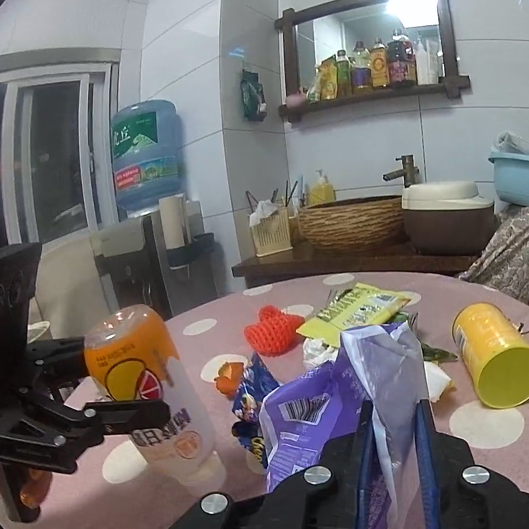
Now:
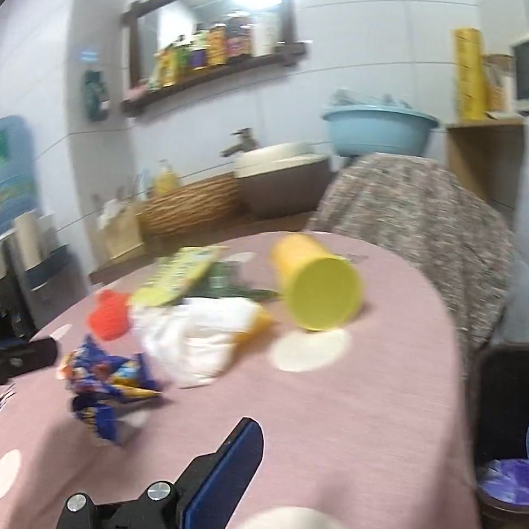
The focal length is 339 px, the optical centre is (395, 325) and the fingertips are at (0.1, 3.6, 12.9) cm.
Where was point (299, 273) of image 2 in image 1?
[493, 354]
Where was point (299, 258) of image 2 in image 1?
[494, 339]
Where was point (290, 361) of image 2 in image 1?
[470, 435]
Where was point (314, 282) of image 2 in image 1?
[506, 366]
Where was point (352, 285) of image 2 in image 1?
out of view
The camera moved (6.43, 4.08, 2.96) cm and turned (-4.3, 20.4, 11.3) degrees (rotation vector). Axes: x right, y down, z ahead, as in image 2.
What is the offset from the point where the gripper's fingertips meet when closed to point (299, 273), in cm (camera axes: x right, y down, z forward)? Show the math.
Same point in image 1: (493, 354)
Lens distortion: too large to triangulate
Depth: about 27.1 cm
Right of the camera: about -7.9 cm
Down from the camera: about -4.3 cm
Offset = (right, down, depth) - fingertips = (-7.9, -4.3, 27.1) - (0.1, 3.6, 12.9) = (-8.0, -7.9, 14.2) cm
Between the fingers? no
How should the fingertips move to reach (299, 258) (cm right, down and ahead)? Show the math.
Same point in image 1: (494, 339)
Lens distortion: too large to triangulate
Depth: about 28.5 cm
Right of the camera: about -8.4 cm
Down from the camera: about -5.9 cm
Offset = (right, down, depth) - fingertips = (-8.4, -5.9, 28.5) - (0.1, 3.6, 12.9) = (-8.5, -9.5, 15.6) cm
Between the fingers? no
